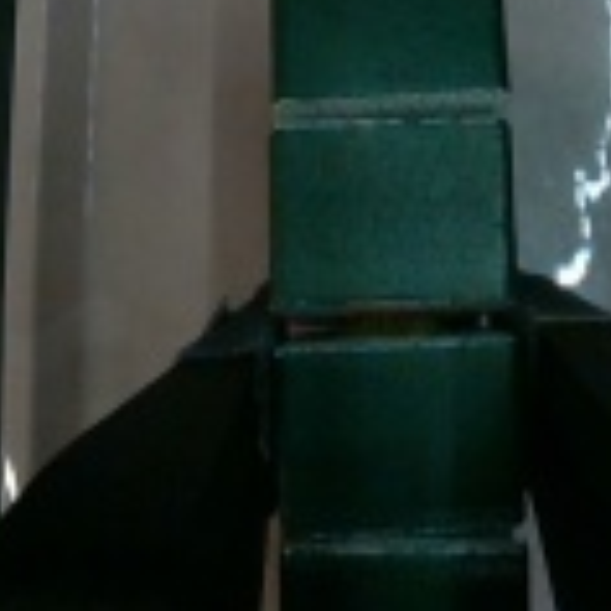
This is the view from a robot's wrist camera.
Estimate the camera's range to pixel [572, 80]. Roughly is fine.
17 centimeters
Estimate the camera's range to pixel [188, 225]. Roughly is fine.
17 centimeters
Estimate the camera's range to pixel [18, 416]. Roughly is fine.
17 centimeters
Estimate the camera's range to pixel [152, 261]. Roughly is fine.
17 centimeters
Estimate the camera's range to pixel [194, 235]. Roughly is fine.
17 centimeters
